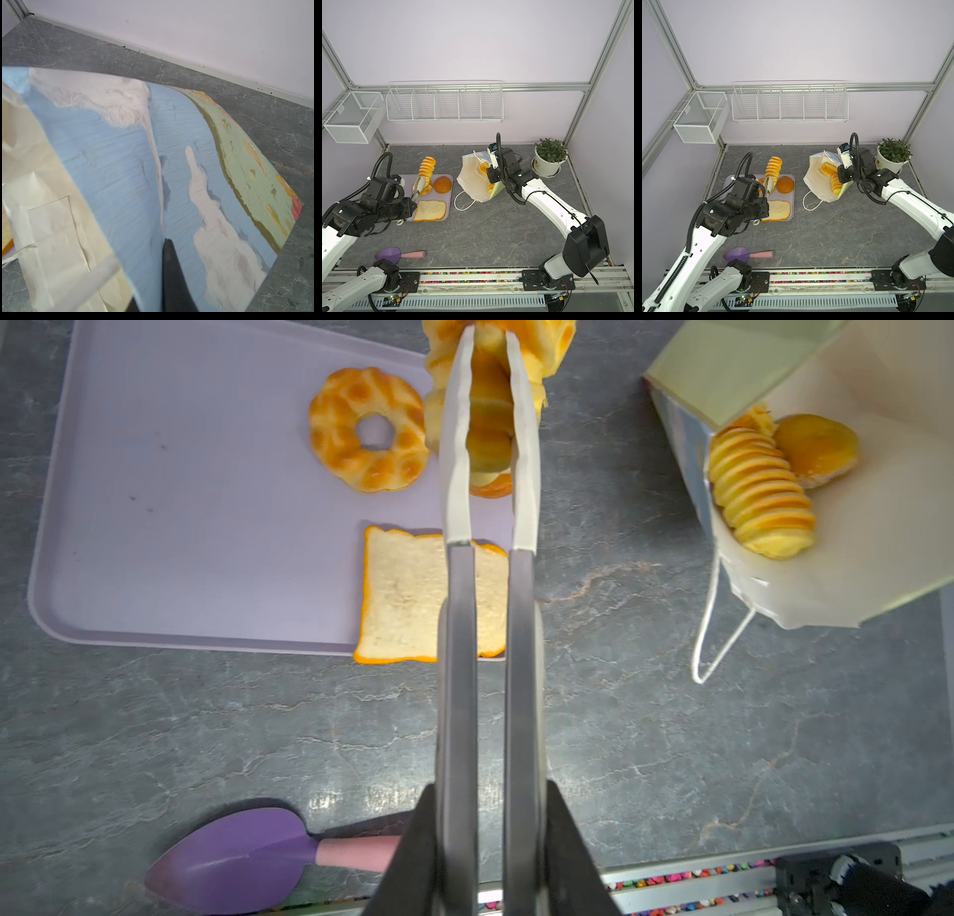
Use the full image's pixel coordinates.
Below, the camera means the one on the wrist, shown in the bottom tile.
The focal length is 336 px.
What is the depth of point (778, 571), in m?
0.30
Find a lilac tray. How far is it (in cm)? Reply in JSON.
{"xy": [207, 536], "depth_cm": 27.3}
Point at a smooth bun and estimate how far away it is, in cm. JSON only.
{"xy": [816, 450], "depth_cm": 32.1}
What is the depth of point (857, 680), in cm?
44.6
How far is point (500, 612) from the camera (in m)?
0.31
